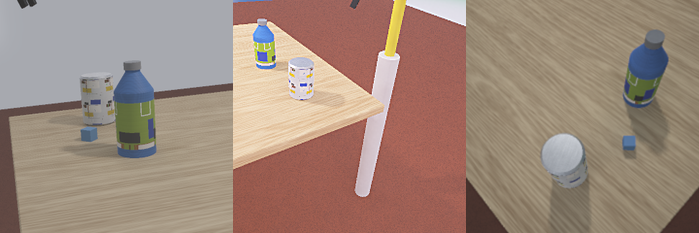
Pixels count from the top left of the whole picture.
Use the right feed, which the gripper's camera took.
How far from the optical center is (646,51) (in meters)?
0.386

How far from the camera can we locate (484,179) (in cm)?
43.3

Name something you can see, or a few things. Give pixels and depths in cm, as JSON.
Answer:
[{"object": "cube", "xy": [628, 143], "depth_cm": 42.9}, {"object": "bottle", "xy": [645, 70], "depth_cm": 39.7}, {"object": "can", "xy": [564, 159], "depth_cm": 33.0}]

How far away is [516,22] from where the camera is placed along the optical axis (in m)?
0.672

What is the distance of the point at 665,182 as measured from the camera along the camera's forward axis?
0.408m

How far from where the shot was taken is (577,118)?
492 millimetres

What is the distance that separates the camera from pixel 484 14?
703mm

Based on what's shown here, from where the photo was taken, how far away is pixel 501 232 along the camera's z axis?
1.145 m

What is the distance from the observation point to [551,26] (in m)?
0.651
